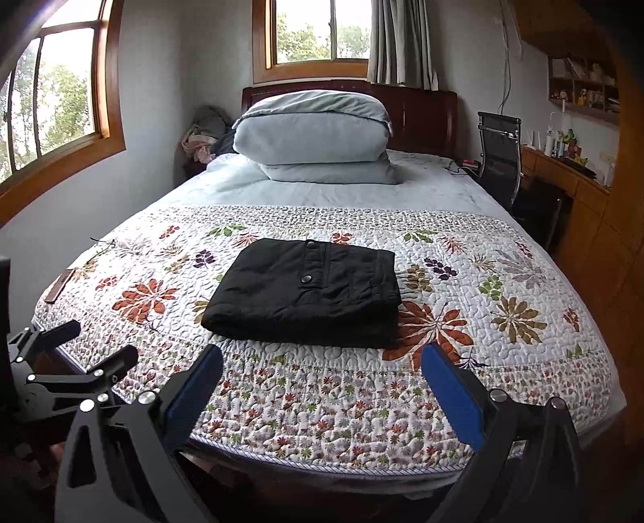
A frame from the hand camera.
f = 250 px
Operator: Determine whether the spot at pixel column 150, row 160 is located at a distance greater than 100 centimeters from the camera. Reply YES or NO.
Robot: YES
Operator: does the camera sit more than 60 centimeters from the spot at pixel column 155, row 102
Reply YES or NO.
Robot: YES
Operator: For this image, determine the depth of the spot at pixel column 509, row 341. In centimetres, please. No need to be exact.
Robot: ~35 centimeters
Operator: I want to know how far the spot at pixel column 115, row 342 is from the camera. In centimetres, please. No need to be exact.
Robot: ~36 centimeters
Operator: From where this photo was taken, how far away is the spot at pixel column 184, row 387? In centimetres, please. No need to be exact.
Robot: ~8 centimeters
Operator: Give me the direct distance from the spot at pixel column 115, row 342 to the spot at pixel column 155, row 102. In centimetres, please. No need to be exact.
Robot: ~198 centimeters
Operator: Of the spot at pixel column 253, row 106 and the spot at pixel column 276, row 286, which has the smaller depth?
Robot: the spot at pixel column 276, row 286
